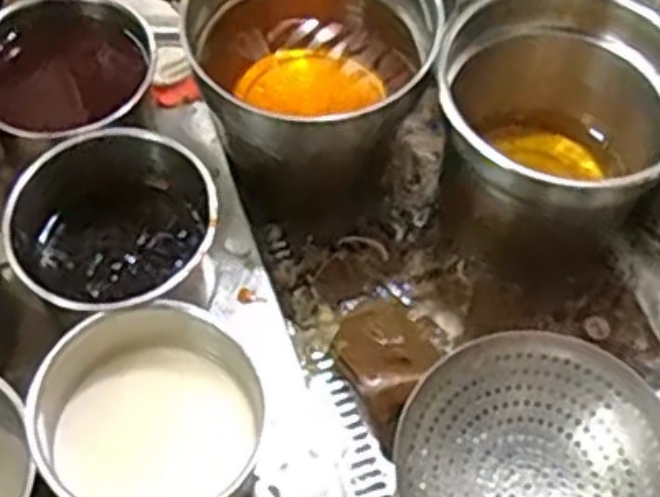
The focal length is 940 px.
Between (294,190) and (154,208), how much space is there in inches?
5.36

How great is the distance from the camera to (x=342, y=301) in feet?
2.991

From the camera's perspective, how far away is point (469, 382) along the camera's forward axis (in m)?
0.833

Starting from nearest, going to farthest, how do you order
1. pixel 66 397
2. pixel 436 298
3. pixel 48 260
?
pixel 66 397 < pixel 48 260 < pixel 436 298

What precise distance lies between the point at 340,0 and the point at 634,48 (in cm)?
26.6

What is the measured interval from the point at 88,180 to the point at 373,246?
0.929 ft

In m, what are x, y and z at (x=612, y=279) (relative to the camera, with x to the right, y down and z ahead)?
(0.269, 0.029, 0.912)

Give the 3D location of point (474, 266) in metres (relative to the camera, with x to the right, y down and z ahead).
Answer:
(0.140, 0.017, 0.926)

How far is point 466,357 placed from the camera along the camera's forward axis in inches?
32.75

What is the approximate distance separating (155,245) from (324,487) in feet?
0.826

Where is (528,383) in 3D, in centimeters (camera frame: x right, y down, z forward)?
(17.2, 11.7, 83.1)

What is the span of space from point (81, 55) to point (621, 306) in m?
0.578

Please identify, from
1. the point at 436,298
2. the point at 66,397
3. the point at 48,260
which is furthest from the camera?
the point at 436,298

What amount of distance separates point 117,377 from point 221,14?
13.98 inches

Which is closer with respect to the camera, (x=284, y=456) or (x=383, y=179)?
(x=284, y=456)

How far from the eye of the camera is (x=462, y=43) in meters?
0.834

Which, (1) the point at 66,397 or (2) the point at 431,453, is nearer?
(1) the point at 66,397

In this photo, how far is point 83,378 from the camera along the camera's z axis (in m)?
0.737

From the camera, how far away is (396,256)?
3.033 ft

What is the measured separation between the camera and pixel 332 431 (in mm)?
825

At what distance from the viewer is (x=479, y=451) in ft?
2.740

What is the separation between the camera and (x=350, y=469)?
0.826 metres
